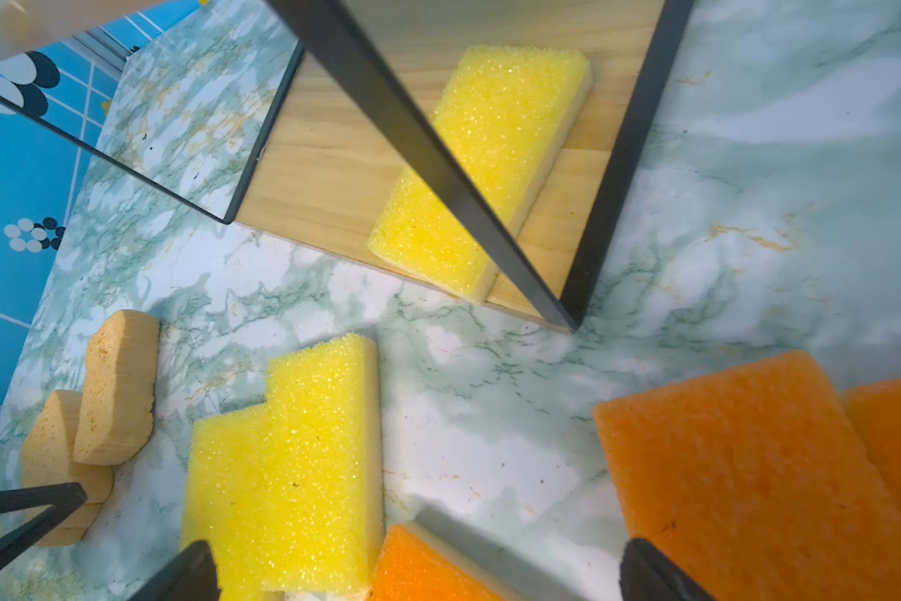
Would the left arm have the shorter reach to the orange rectangular foam sponge seen at (750, 485), if arms stood at the photo's left and right edges?
Answer: no
Suppose a radar at the camera lens pinged once. Would the echo off the placed yellow sponge seen at (323, 491) arrive after the echo off the orange rectangular foam sponge seen at (750, 485)?
Answer: yes
Which way should I push the orange rectangular foam sponge seen at (750, 485) to get it closer to the placed yellow sponge seen at (323, 491): right or left, from the camera's view?
Answer: left
